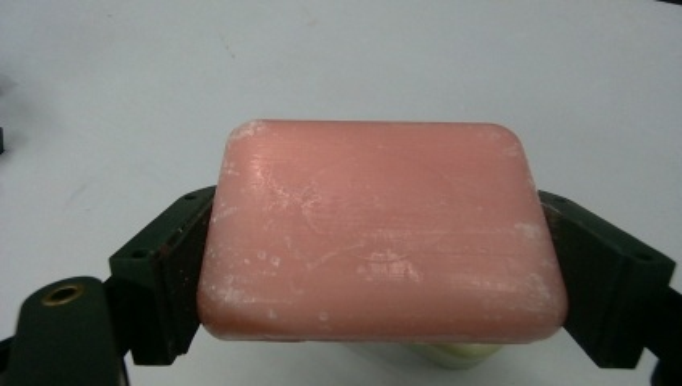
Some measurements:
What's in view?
A pink soap bar, dark gripper jaws, a pale yellow-green object and a pale grey surface.
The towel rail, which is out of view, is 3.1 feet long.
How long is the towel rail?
The towel rail is 3.1 feet long.
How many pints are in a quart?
There are 2 pints in a quart.
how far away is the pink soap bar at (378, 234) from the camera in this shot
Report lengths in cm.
7.1
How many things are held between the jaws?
One thing is held between the jaws.
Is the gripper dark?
Yes, the gripper is dark.
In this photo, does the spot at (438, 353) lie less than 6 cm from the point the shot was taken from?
no
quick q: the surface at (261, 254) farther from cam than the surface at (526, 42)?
no
